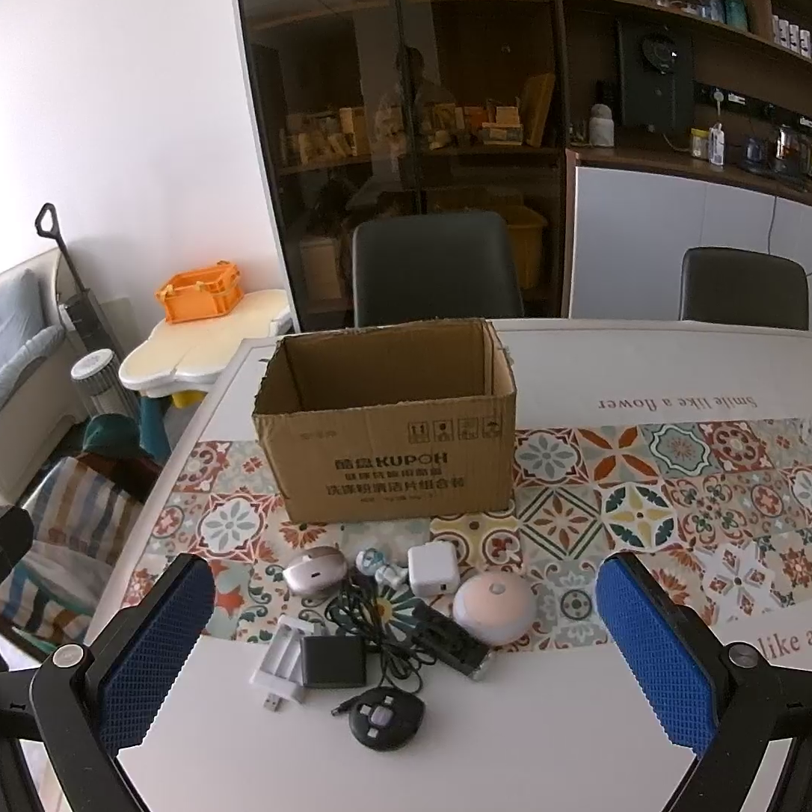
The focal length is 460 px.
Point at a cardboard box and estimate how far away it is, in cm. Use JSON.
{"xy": [388, 422], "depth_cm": 39.1}
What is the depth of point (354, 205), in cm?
127.6
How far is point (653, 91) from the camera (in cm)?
104.6
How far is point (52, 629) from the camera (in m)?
0.40
